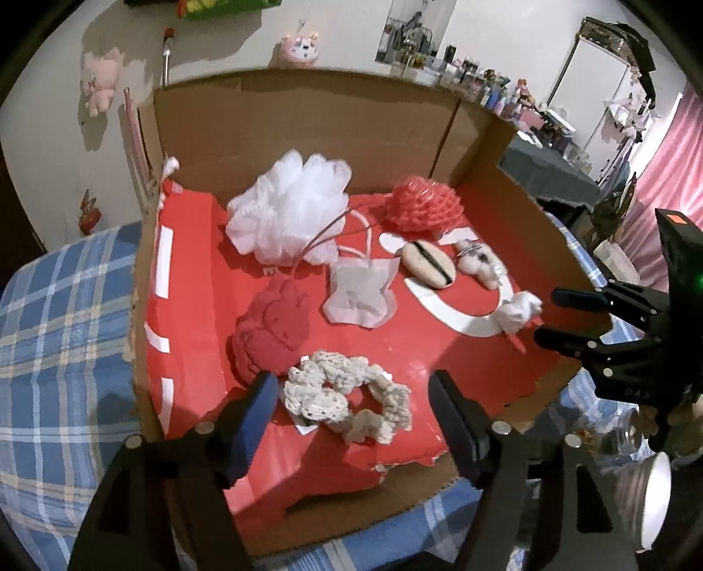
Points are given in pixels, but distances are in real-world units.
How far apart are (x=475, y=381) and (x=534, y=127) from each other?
4.961 feet

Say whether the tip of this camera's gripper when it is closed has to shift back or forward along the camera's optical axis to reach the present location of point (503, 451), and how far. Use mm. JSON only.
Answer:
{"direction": "back", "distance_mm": 69}

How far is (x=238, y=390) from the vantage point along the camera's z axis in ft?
0.471

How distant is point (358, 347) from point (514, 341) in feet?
0.497

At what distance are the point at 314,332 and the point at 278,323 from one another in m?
0.041

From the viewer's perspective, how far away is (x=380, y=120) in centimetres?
20.8

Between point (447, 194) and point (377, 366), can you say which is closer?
point (377, 366)

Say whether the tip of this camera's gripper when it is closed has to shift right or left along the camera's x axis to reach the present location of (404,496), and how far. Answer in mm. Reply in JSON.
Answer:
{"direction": "right", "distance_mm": 27}

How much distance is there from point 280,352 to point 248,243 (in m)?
0.085

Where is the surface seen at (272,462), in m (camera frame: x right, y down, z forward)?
(-0.046, 0.090, 0.131)

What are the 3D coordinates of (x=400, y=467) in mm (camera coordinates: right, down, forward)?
(28, 95, 137)

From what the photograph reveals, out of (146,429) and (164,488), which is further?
(146,429)

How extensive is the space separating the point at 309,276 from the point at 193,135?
15.3cm

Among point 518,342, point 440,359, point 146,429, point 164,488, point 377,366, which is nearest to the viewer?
point 164,488

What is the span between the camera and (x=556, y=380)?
0.171m

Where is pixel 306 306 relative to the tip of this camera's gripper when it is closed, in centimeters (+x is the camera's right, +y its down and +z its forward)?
(-2.9, -3.4, 4.0)

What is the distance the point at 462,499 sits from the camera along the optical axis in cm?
13.7

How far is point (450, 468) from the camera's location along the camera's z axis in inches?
4.80

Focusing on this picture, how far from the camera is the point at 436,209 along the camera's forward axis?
0.235 meters

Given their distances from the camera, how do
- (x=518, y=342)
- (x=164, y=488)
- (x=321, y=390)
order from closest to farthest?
(x=164, y=488), (x=321, y=390), (x=518, y=342)

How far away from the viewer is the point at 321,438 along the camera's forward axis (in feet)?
0.482

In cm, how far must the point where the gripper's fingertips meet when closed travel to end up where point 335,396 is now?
1.6

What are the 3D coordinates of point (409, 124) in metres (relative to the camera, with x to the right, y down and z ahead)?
(0.057, -0.180, 0.220)

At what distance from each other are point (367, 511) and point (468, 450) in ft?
0.232

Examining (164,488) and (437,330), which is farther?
(437,330)

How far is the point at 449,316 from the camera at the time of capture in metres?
0.216

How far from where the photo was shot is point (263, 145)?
7.47 inches
